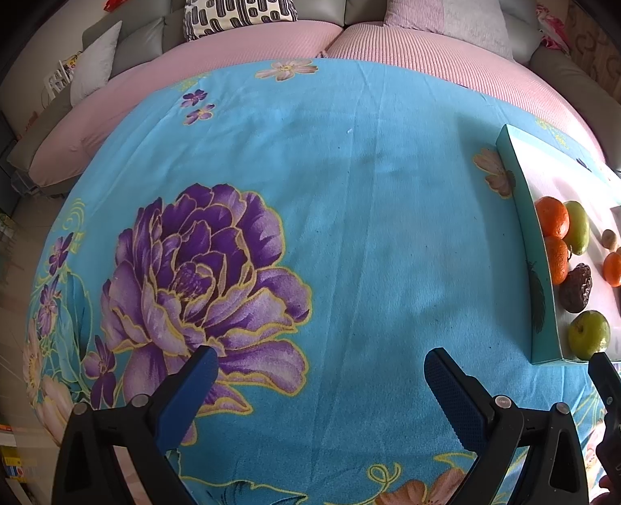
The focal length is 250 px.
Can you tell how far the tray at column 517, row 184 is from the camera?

That's 157 millimeters.

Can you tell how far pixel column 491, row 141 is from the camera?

That's 205 millimeters.

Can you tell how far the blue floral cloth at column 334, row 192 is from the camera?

That's 178 millimeters.

